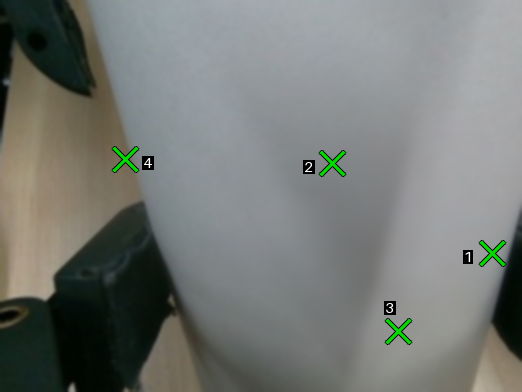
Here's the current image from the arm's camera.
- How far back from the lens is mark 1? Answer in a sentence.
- The depth of mark 1 is 6.1 cm.
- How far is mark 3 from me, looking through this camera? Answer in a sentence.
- The camera depth at mark 3 is 6.2 cm.
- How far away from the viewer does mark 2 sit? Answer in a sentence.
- Mark 2 lies at roughly 4.8 cm from the camera.
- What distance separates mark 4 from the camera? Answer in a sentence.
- Mark 4 lies at roughly 24.6 cm from the camera.
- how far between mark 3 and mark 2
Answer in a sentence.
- The actual distance between mark 3 and mark 2 is close to 3.1 cm.
